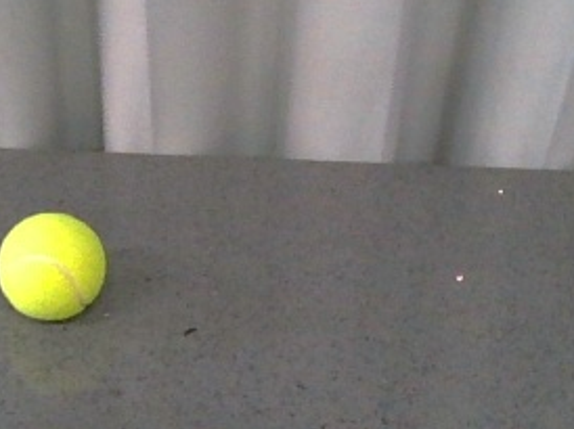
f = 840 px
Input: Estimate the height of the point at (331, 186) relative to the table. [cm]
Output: 0.0 centimeters
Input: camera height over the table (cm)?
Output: 35.2 centimeters
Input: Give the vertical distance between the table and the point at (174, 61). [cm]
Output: 8.4 centimeters
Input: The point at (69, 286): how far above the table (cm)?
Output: 3.7 centimeters
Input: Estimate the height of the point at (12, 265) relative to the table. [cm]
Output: 4.6 centimeters
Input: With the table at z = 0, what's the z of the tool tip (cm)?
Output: 28.2 centimeters
